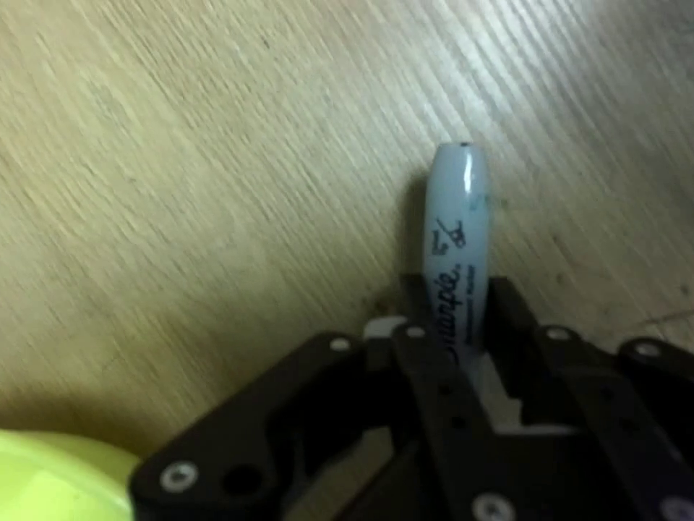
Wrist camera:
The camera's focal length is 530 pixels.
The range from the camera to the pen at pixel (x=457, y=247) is 15 centimeters.
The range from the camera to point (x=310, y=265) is 21 centimeters.
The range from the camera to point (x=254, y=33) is 20 centimeters.
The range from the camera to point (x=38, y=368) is 22 centimeters.
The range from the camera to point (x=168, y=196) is 21 centimeters.
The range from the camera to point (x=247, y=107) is 20 centimeters.
